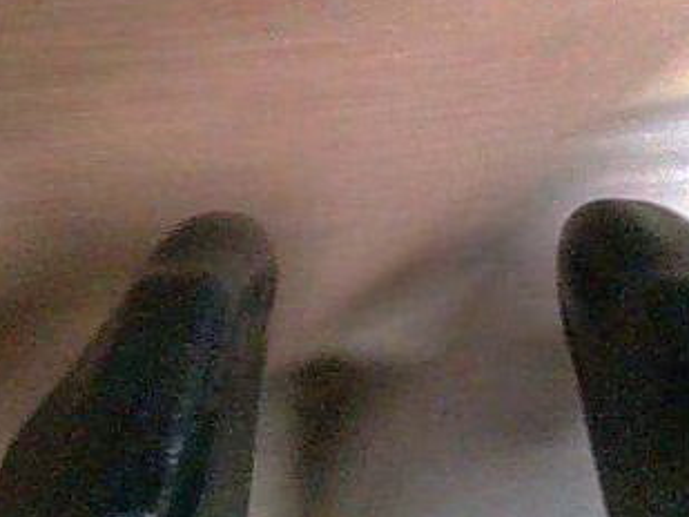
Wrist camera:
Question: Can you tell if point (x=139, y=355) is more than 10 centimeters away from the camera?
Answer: no

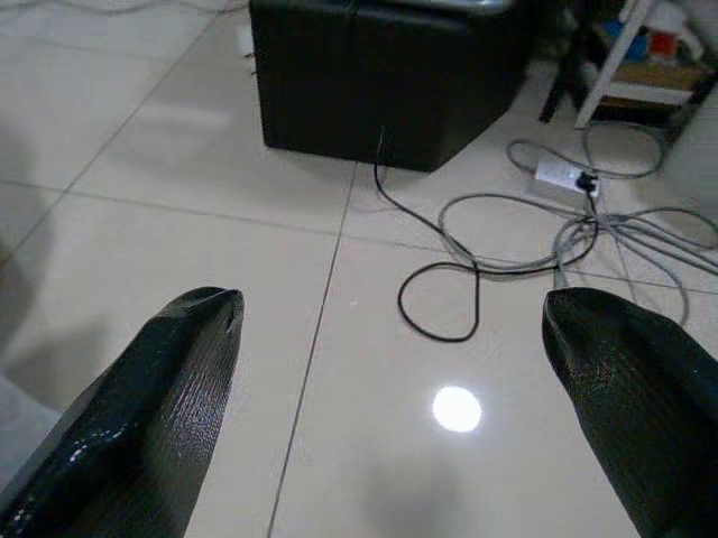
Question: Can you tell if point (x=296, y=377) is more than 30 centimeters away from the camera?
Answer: yes

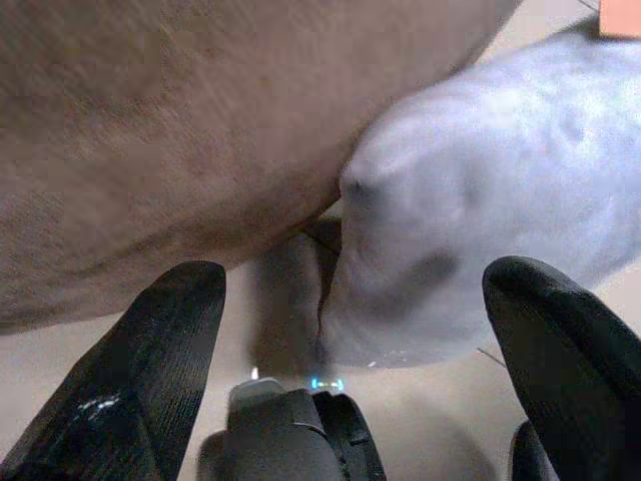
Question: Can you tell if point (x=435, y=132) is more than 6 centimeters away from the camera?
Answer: yes

